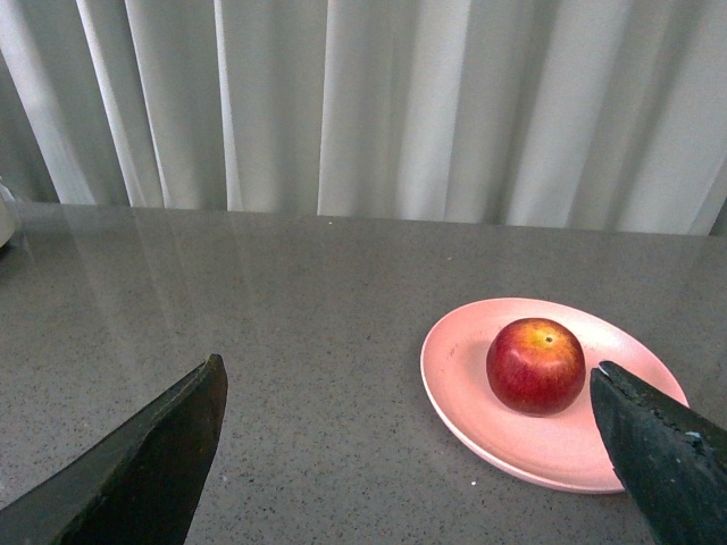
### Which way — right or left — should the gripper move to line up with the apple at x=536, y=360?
Right.

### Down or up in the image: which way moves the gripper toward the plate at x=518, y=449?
Down.

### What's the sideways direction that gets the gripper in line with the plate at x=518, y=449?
Right.

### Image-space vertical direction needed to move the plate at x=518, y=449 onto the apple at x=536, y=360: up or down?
Up.

